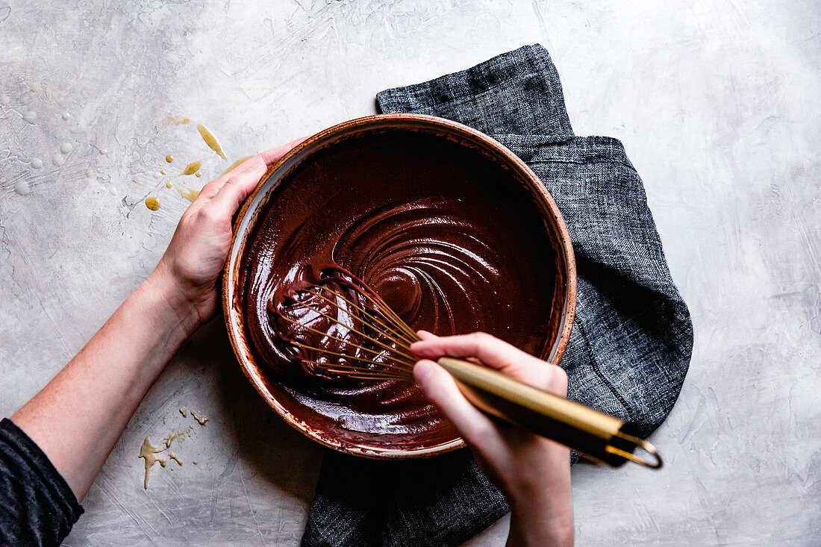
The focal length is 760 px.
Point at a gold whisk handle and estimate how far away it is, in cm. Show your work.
Position in the image: (549, 415)
Opposite edges: (439, 364), (661, 464)
Size in pixels = sqrt((661 - 439)^2 + (464 - 364)^2) = 243 px
True size: about 13.5 cm
Depth = focal length * true size / size in pixels = 760 * 13.5 / 243 = 42.2 cm
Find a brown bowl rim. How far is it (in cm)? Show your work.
Position in the image: (424, 121)
Opposite edges: (261, 394), (525, 163)
Size in pixels = sqrt((525 - 261)^2 + (394 - 163)^2) = 351 px
True size: about 26.3 cm
Depth = focal length * true size / size in pixels = 760 * 26.3 / 351 = 56.9 cm
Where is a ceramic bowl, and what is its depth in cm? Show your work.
Position in the image: (422, 131)
Opposite edges: (245, 370), (528, 169)
Size in pixels = sqrt((528 - 245)^2 + (370 - 169)^2) = 347 px
True size: about 26.5 cm
Depth = focal length * true size / size in pixels = 760 * 26.5 / 347 = 58.0 cm
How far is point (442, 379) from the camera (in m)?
0.47
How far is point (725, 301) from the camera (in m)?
0.67
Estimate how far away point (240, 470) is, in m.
0.66
